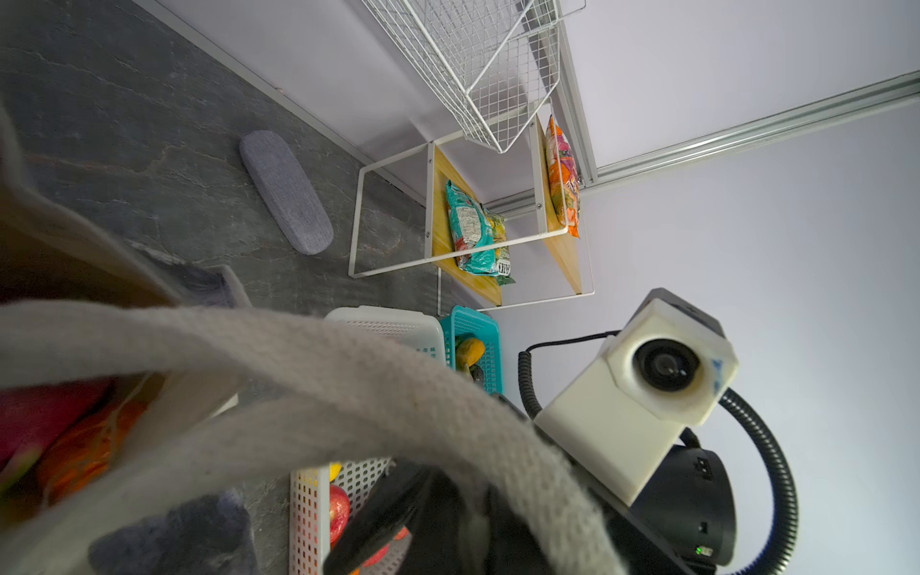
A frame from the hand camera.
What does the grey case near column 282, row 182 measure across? That'd be about 6.4 cm.
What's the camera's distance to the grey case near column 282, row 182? 42.7 cm from the camera.
